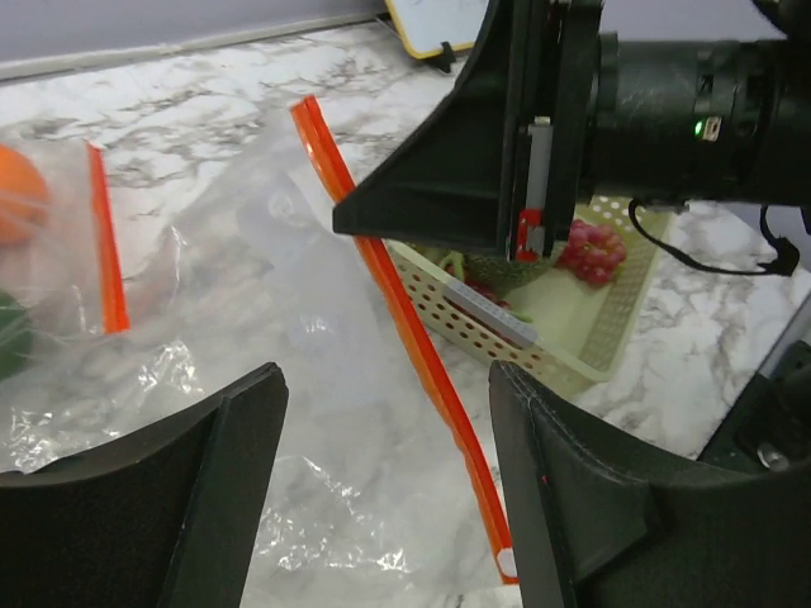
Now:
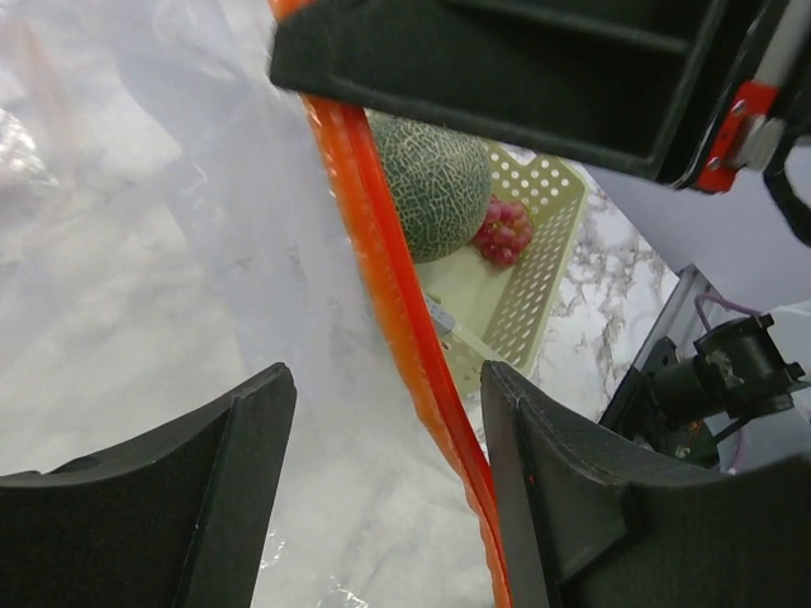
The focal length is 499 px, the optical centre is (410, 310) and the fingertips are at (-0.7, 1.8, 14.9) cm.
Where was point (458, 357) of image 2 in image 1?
[548, 367]
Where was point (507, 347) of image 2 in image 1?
[597, 357]
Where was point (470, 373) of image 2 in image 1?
[564, 379]
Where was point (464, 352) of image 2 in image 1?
[553, 362]
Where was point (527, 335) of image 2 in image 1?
[613, 345]
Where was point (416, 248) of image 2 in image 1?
[503, 276]
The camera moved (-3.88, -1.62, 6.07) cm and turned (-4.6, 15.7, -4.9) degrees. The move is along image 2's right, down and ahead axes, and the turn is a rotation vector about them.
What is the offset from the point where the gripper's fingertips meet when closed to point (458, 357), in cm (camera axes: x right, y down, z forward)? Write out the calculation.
In image 1: (548, 367)
Lens distortion: small
Without the rotation = (548, 367) rotated by (4.6, -15.7, 4.9) degrees = (404, 331)
Parallax in x = 404 − 458 = -54 px
Pixels from centre = 404 − 410 = -6 px
Depth = (focal length × move right − pixels from centre × move ahead) ÷ parallax = (499 × (-3.88) − (-6) × 6.07) ÷ (-54) = (-1936.12 − (-36.42)) ÷ (-54) = -1899.7 ÷ (-54) = 35.2 cm
Right of the camera = (x − centre x) × depth ÷ focal length = (458 − 410) × 35.2 ÷ 499 = 3.4 cm
Down from the camera = (y − centre y) × depth ÷ focal length = (357 − 310) × 35.2 ÷ 499 = 3.3 cm
Offset = (right, down, depth) − fingertips = (3.4, 3.3, 35.2) − (-0.7, 1.8, 14.9) = (4.1, 1.5, 20.3) cm
Would the fingertips close on that exact spot? no
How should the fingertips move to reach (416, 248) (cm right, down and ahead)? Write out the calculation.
In image 1: (503, 276)
Lens distortion: small
Without the rotation = (503, 276) rotated by (4.6, -15.7, 4.9) degrees = (370, 238)
Parallax in x = 370 − 416 = -46 px
Pixels from centre = 370 − 410 = -40 px
Depth = (focal length × move right − pixels from centre × move ahead) ÷ parallax = (499 × (-3.88) − (-40) × 6.07) ÷ (-46) = (-1936.12 − (-242.8)) ÷ (-46) = -1693.32 ÷ (-46) = 36.8 cm
Right of the camera = (x − centre x) × depth ÷ focal length = (416 − 410) × 36.8 ÷ 499 = 0.4 cm
Down from the camera = (y − centre y) × depth ÷ focal length = (248 − 310) × 36.8 ÷ 499 = -4.6 cm
Offset = (right, down, depth) − fingertips = (0.4, -4.6, 36.8) − (-0.7, 1.8, 14.9) = (1.1, -6.4, 21.9) cm
Would the fingertips close on that exact spot? no
